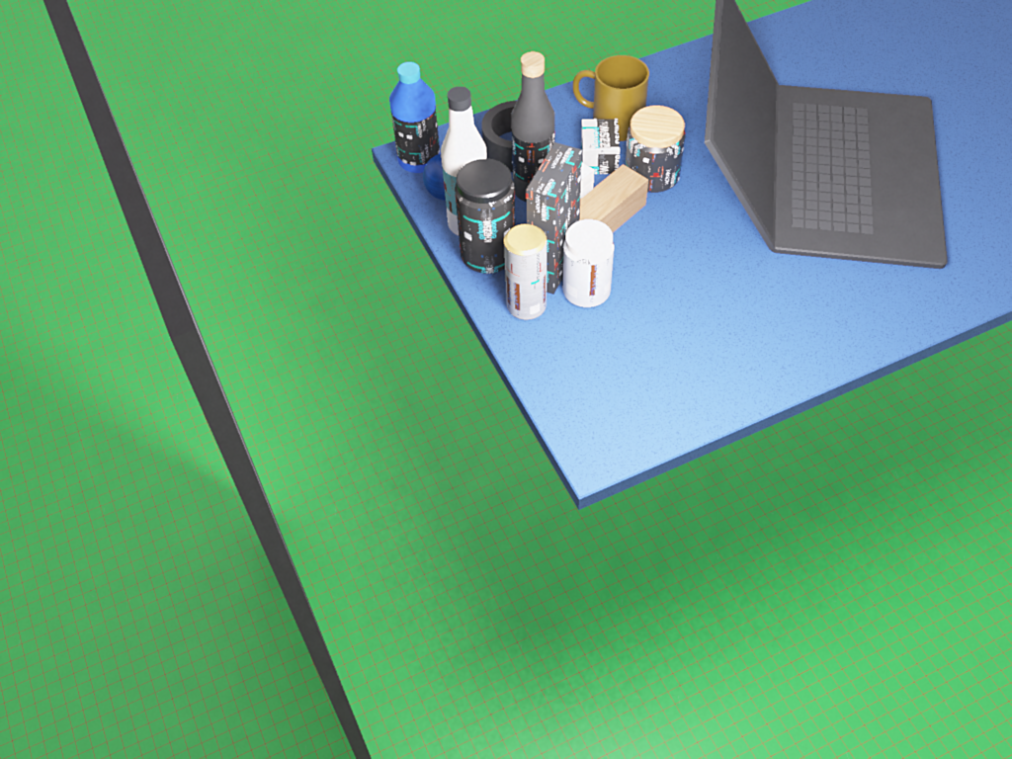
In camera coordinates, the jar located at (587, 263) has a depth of 1.4 meters.
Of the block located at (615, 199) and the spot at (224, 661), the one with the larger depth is the spot at (224, 661).
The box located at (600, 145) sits 1.6 meters from the camera.
